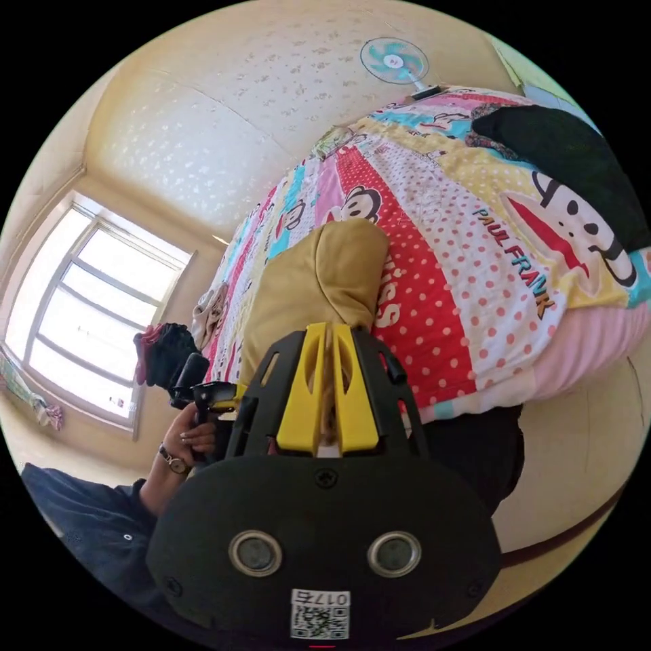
the surface at (x=461, y=435) distance to camera = 139 millimeters
the bedspread @ (x=475, y=271) distance to camera = 156 millimeters
the surface at (x=216, y=221) distance to camera = 1565 millimeters
the surface at (x=289, y=462) distance to camera = 48 millimeters
